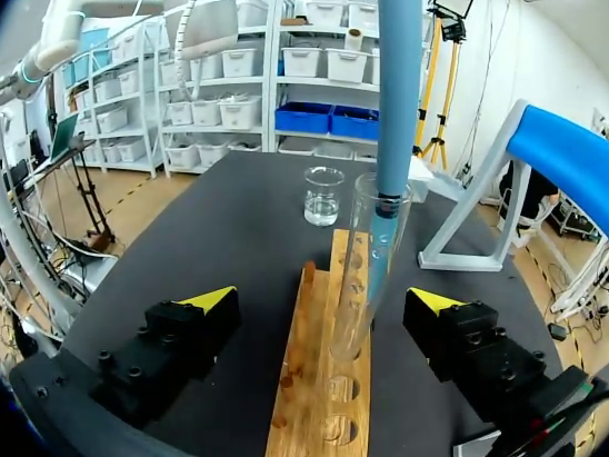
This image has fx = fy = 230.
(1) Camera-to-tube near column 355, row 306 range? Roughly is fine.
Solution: About 11 cm.
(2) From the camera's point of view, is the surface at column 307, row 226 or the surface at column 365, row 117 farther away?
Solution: The surface at column 365, row 117.
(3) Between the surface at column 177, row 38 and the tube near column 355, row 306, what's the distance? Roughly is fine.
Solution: About 34 cm.
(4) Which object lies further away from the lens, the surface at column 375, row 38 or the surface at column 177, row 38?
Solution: The surface at column 375, row 38.
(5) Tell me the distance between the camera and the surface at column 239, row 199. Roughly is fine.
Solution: About 45 cm.
